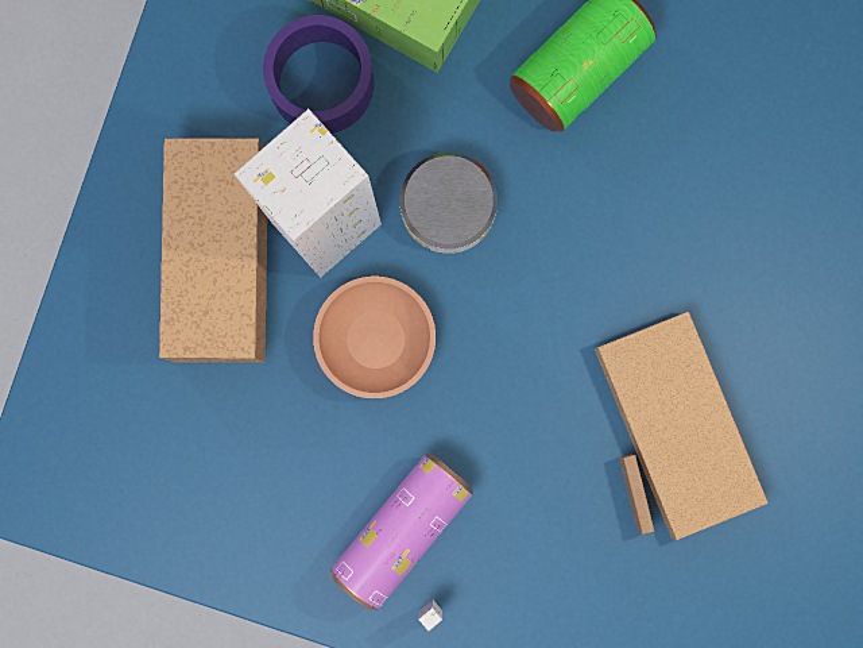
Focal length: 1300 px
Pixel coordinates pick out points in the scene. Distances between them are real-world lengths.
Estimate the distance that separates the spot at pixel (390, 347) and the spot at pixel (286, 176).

25.1 centimeters.

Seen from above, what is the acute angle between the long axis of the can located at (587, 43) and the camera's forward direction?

49 deg.

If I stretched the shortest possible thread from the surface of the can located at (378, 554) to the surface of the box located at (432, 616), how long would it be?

2.9 centimeters.

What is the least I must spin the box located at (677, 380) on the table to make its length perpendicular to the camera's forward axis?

68 deg.

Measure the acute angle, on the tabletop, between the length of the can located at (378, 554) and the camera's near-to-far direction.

43 deg.

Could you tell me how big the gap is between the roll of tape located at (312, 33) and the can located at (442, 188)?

7.0 centimeters.

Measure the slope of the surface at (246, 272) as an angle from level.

0 deg.

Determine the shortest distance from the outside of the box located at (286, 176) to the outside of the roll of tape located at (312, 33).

3.3 centimeters.

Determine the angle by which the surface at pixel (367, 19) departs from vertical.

1 deg.

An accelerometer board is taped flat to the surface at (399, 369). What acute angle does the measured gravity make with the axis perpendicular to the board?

40 deg.

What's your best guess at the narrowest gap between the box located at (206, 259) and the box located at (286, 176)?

0.4 centimeters.

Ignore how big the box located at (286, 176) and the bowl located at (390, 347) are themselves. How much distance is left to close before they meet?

2.1 centimeters.

